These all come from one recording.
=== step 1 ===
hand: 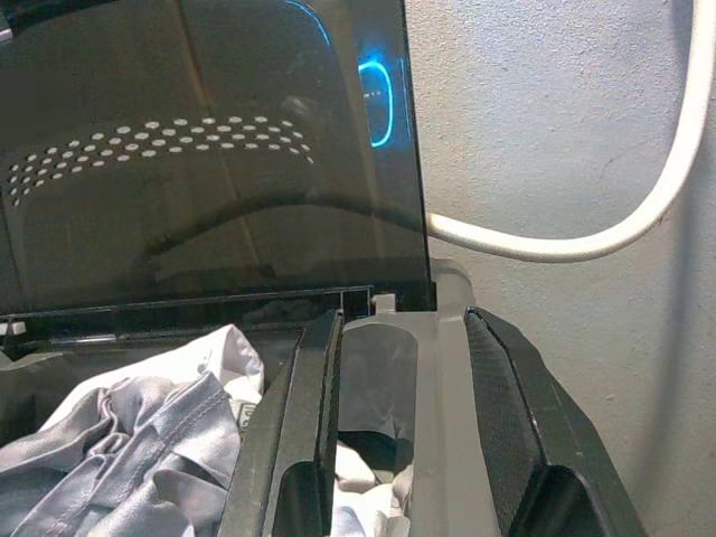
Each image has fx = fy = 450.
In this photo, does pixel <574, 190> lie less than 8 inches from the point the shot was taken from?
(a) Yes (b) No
b
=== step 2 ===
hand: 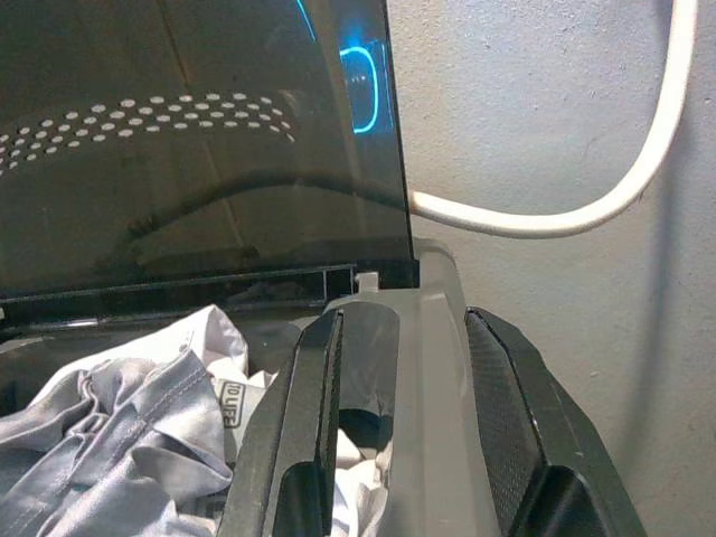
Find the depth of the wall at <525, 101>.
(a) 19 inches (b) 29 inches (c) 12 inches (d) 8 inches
a
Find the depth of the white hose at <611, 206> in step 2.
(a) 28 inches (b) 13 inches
b
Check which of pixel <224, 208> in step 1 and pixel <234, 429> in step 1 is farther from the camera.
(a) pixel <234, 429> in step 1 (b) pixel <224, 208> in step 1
b
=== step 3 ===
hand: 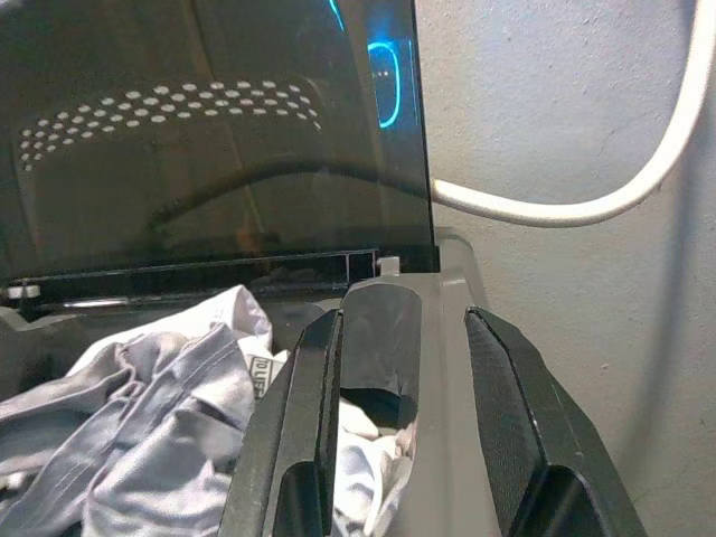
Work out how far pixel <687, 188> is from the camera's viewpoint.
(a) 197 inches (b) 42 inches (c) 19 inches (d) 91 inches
c
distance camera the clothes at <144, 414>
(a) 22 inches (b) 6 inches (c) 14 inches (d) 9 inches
d
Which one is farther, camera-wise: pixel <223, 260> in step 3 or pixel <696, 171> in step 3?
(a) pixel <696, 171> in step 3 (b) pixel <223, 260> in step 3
a
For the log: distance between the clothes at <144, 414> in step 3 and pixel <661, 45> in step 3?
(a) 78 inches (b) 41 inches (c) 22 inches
c
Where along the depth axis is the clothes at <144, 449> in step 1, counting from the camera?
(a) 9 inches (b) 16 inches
a
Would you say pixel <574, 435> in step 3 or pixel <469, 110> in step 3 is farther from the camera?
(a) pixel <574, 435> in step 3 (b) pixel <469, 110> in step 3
b
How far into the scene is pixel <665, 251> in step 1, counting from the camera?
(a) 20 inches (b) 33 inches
a
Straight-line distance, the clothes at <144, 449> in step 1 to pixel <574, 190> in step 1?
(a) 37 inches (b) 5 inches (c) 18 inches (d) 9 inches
c
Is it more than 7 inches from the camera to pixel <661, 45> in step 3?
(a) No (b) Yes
b
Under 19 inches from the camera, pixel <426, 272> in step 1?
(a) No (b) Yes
b
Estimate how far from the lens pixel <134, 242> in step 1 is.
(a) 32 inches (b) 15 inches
b
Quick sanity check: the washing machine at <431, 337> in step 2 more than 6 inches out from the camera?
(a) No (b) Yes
b
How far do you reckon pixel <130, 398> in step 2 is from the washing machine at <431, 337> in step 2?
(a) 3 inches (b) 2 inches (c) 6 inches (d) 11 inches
c
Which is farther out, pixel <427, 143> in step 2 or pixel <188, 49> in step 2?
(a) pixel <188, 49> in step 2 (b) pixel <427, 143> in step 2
b
